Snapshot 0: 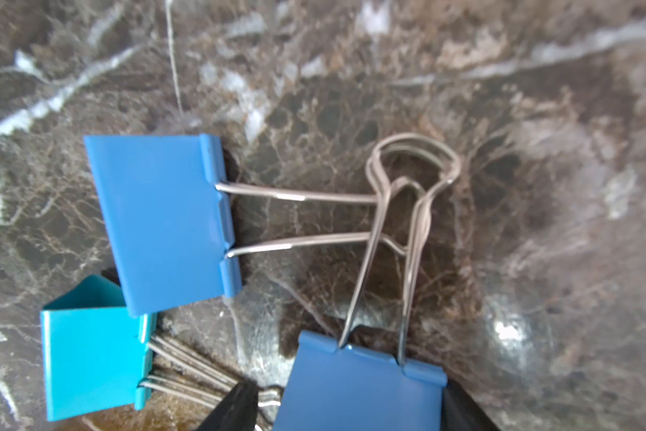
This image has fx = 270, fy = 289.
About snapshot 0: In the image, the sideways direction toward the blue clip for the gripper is left.
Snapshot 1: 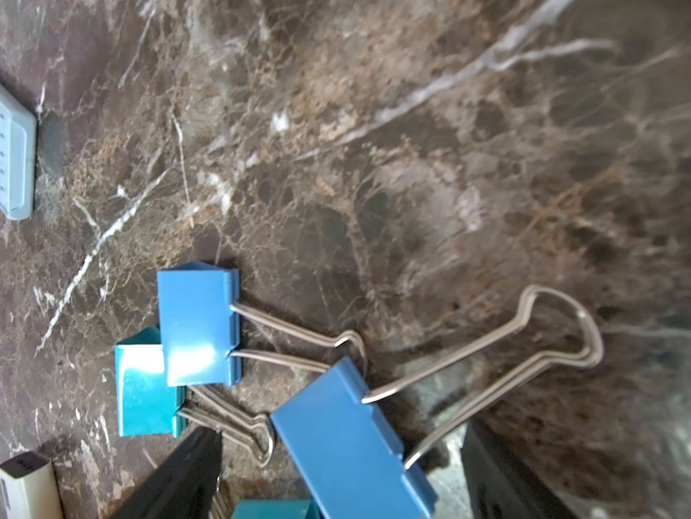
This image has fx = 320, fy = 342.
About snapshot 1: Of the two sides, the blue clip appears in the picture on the left.
